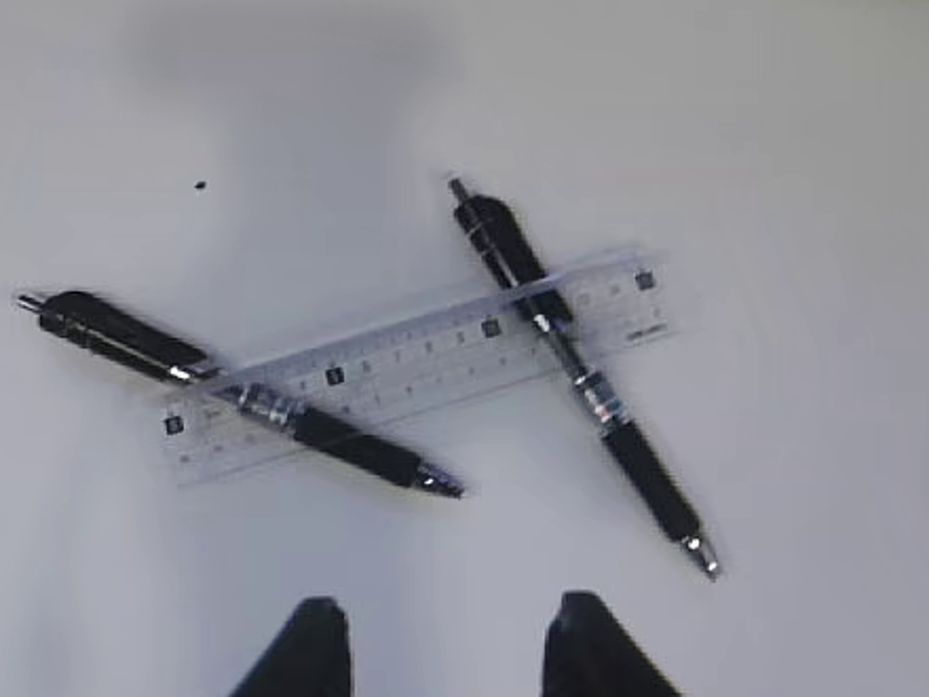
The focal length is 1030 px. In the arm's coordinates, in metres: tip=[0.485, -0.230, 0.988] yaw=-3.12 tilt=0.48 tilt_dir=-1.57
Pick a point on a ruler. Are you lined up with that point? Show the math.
Ruler: pixel (444, 355)
Going straight down, the gripper lands at: (423, 524)
Error right in the picture ≈ 0.007 m
Error up in the picture ≈ 0.051 m
Picture right, in the arm's axes = (cos(yaw), sin(yaw)) = (cos(-3.12), sin(-3.12)) = (-1.000, -0.022)
Picture up, in the arm's axes = (-sin(yaw), cos(yaw)) = (0.022, -1.000)
Move = error right · picture right + error up · picture up = 0.007 · (-1.000, -0.022) + 0.051 · (0.022, -1.000) = (-0.006, -0.051) m
Goal = tip + move = (0.485, -0.230) + (-0.006, -0.051) = (0.479, -0.281) m
Distance to move = √((-0.006)² + (-0.051)²) = 0.051 m
Lined up (within 0.02 m)? 0.051 ≥ 0.02, so no
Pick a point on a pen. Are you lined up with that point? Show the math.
Pen: pixel (79, 317)
Going straight down, the gripper lands at: (423, 524)
Error right in the picture ≈ -0.104 m
Error up in the picture ≈ 0.063 m
Picture right, in the arm's axes = (cos(yaw), sin(yaw)) = (cos(-3.12), sin(-3.12)) = (-1.000, -0.022)
Picture up, in the arm's axes = (-sin(yaw), cos(yaw)) = (0.022, -1.000)
Move = error right · picture right + error up · picture up = -0.104 · (-1.000, -0.022) + 0.063 · (0.022, -1.000) = (0.105, -0.061) m
Goal = tip + move = (0.485, -0.230) + (0.105, -0.061) = (0.590, -0.291) m
Distance to move = √(0.105² + (-0.061)²) = 0.121 m
Lined up (within 0.02 m)? 0.121 ≥ 0.02, so no
